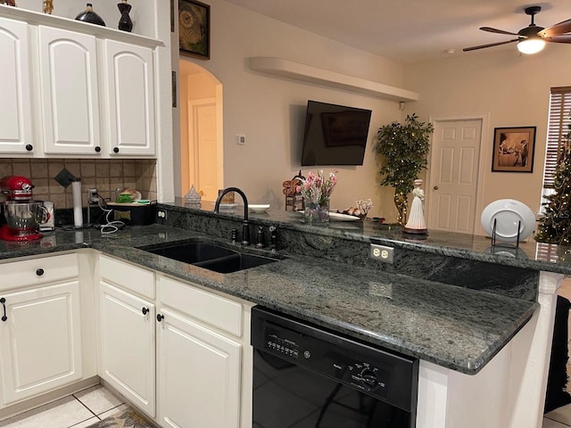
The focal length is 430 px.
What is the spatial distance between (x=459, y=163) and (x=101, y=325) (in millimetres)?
5955

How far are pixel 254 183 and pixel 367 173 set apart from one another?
2.40m

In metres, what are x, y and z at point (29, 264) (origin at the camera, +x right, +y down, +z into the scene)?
(-1.33, 0.26, 2.24)

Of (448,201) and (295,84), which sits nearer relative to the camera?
(295,84)

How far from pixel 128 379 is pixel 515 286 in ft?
6.33

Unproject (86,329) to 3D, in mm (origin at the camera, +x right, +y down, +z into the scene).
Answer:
(-1159, 671, 2490)

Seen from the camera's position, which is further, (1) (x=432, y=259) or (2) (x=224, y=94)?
(2) (x=224, y=94)

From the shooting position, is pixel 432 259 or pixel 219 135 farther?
pixel 219 135

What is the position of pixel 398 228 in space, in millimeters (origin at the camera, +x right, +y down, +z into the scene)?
(562, 73, 2133)

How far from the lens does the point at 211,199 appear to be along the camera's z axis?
5484 mm

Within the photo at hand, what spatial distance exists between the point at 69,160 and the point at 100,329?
1.22m

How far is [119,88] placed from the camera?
2799 millimetres

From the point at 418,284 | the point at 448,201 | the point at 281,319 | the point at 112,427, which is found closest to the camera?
the point at 281,319

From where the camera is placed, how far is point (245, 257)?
2.34m

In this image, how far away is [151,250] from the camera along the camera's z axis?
244 cm

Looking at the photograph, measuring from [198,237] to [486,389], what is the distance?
1766 millimetres

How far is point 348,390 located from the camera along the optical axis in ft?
4.19

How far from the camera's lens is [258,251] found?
2.28 metres

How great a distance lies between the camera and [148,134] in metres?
3.00

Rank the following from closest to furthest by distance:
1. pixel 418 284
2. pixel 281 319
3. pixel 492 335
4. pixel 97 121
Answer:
pixel 492 335
pixel 281 319
pixel 418 284
pixel 97 121

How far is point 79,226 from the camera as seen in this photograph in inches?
111

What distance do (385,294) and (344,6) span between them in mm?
3916

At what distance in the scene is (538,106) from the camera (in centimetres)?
599
